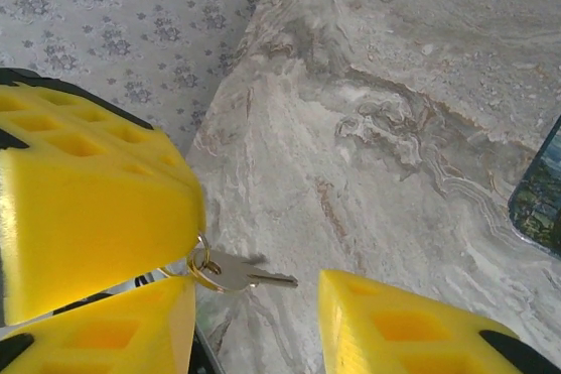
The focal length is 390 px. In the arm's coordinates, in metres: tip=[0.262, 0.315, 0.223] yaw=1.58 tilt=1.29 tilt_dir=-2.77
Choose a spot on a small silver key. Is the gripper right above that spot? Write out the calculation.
Small silver key: at (226, 272)
Where the gripper would land: (255, 290)
Error right in the image: about -0.002 m
Error up in the image: about 0.004 m
Image right, in the arm's axes = (cos(yaw), sin(yaw)) = (cos(1.58), sin(1.58)) = (-0.009, 1.000)
Image up, in the arm's axes = (-sin(yaw), cos(yaw)) = (-1.000, -0.009)
Move = error right * image right + error up * image up = -0.002 * (-0.009, 1.000) + 0.004 * (-1.000, -0.009) = (-0.004, -0.002) m
Goal = tip + move = (0.262, 0.315) + (-0.004, -0.002) = (0.258, 0.313) m
Distance to move = sqrt((-0.004)^2 + (-0.002)^2) = 0.004 m
Lined up (within 0.02 m)? 0.004 < 0.02, so yes
